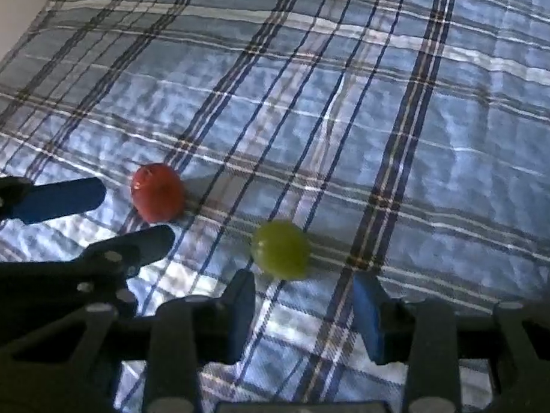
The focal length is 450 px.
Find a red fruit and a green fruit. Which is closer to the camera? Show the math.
Red fruit: pixel (158, 191), depth ≈ 22.4 cm
Green fruit: pixel (281, 250), depth ≈ 19.8 cm
Compare the depths: 19.8 < 22.4
Answer: green fruit
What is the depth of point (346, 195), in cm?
23.4
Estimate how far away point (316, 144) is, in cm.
26.0
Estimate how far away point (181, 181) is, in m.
0.253
